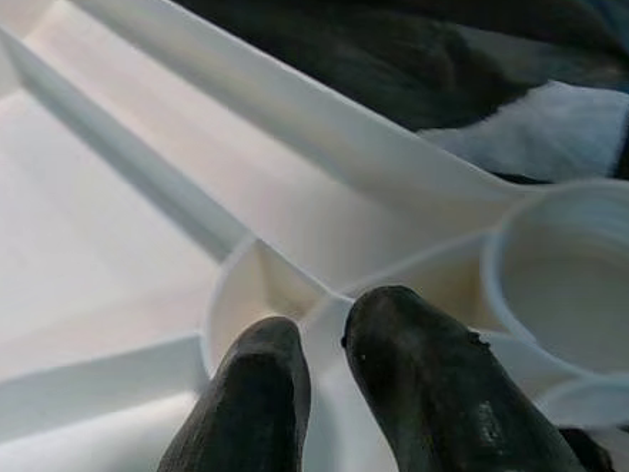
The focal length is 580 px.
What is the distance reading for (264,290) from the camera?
0.442 feet

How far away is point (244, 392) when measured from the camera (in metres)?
0.072

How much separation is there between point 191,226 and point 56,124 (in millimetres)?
90

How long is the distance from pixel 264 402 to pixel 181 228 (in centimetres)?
10.7

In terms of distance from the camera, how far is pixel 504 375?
0.073m

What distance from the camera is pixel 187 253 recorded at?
0.540ft

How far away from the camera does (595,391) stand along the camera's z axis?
3.90 inches

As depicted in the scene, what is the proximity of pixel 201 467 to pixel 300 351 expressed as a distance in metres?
0.030

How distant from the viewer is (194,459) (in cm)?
5.8

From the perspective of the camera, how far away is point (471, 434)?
6.6 cm

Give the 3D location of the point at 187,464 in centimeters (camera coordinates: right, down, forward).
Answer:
(-1.3, 2.4, 5.8)

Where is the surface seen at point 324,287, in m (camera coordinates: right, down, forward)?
(0.002, 0.011, 0.125)

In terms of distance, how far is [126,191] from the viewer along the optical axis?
0.622ft

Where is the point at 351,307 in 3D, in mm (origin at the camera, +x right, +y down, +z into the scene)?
(7, 13, 103)

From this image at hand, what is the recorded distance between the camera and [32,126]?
0.218 metres

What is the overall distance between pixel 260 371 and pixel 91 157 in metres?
0.149
